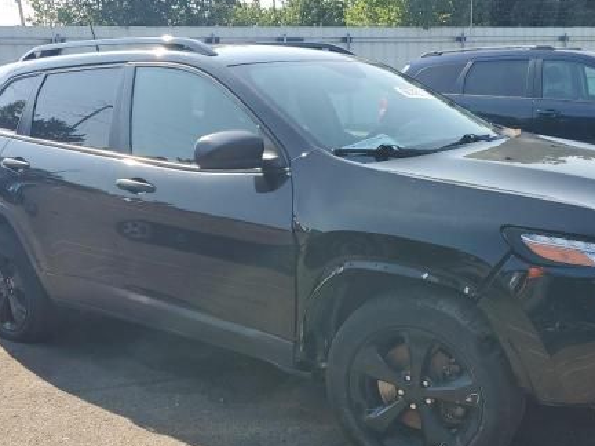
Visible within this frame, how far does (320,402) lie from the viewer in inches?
154

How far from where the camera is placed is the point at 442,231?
2855 mm

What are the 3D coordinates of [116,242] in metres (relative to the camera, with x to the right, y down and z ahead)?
(-0.94, 0.11, 4.00)

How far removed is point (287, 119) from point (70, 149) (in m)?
1.47

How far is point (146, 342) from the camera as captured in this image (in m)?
4.96

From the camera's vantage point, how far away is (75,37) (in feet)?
51.7

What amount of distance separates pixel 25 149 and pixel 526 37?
58.3 feet

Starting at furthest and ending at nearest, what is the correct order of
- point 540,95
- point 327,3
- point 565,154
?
point 327,3, point 540,95, point 565,154

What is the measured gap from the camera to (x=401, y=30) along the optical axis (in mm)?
18732

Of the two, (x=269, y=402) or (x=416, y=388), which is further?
(x=269, y=402)

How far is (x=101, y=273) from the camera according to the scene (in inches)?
164

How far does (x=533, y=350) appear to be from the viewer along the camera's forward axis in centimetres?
268

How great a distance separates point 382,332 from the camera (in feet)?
9.96

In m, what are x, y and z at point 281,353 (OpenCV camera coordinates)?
(-0.07, 0.59, 3.42)

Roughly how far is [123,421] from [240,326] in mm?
831

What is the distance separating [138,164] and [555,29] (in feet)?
61.0

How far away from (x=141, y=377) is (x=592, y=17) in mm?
41883

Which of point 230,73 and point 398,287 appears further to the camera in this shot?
point 230,73

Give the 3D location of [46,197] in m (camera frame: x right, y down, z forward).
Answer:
(-1.41, -0.14, 4.37)

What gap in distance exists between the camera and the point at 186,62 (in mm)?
3831

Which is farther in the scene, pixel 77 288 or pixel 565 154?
pixel 77 288

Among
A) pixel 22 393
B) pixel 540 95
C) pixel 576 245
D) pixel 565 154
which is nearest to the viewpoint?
pixel 576 245

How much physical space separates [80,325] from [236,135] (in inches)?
103
